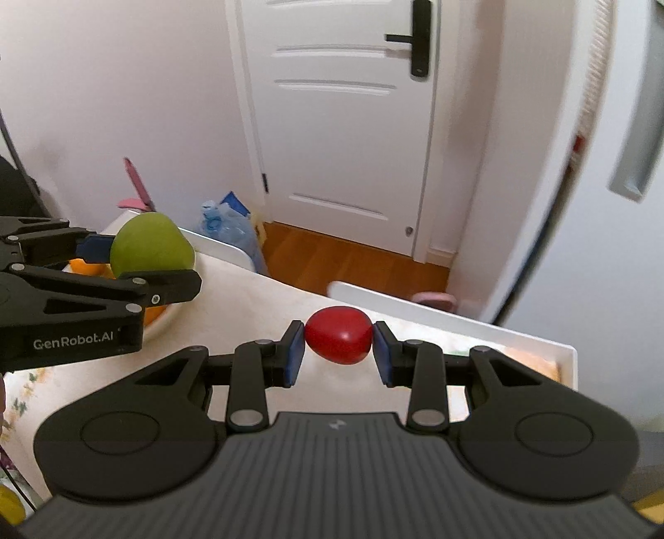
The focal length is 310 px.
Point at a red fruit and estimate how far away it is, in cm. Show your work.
Position in the image: (340, 333)
Endpoints: (336, 362), (340, 306)
Size in pixels = sqrt((340 - 336)^2 + (362 - 306)^2) = 56 px
Physical size ≈ 2.5 cm
Depth = focal length * physical size / size in pixels = 310 * 2.5 / 56 = 13.8 cm
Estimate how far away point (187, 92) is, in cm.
92.1
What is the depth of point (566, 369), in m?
0.23
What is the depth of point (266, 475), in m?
0.04
